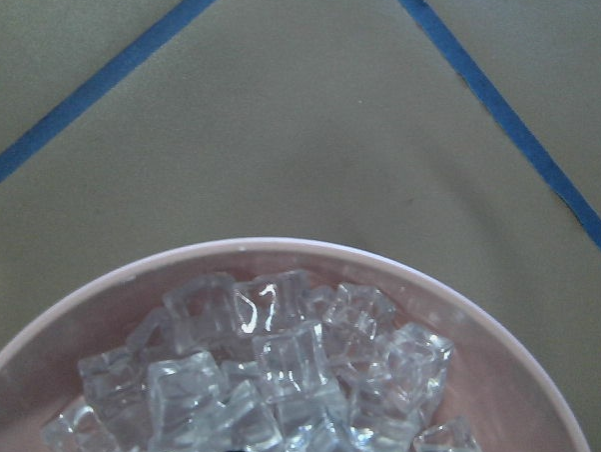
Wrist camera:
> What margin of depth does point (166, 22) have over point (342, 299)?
I'd say 4.4 cm.
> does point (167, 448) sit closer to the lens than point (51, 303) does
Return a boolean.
true
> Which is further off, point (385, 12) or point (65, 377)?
That would be point (385, 12).
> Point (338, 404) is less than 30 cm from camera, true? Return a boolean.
true
